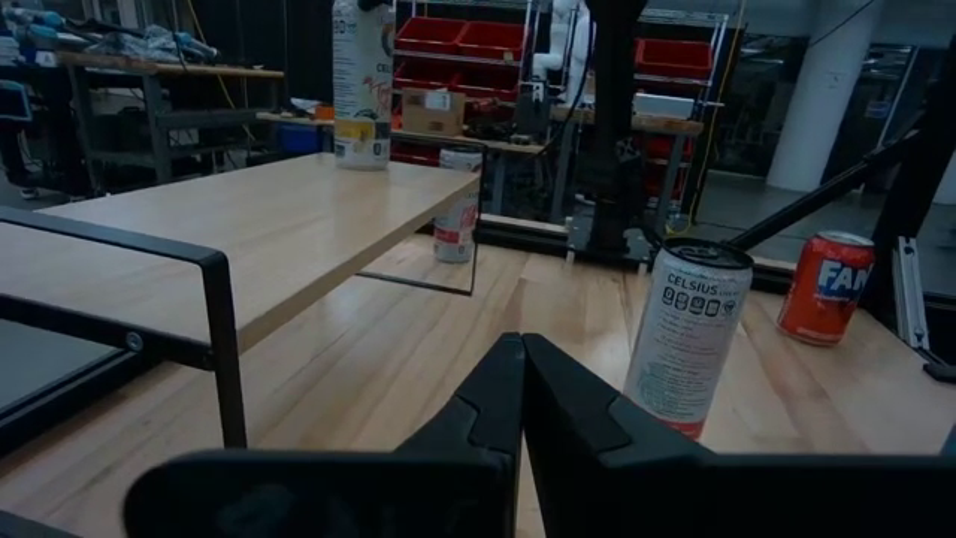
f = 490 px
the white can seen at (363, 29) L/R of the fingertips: left
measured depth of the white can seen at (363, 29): 44.7 cm
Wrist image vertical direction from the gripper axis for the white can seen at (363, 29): up
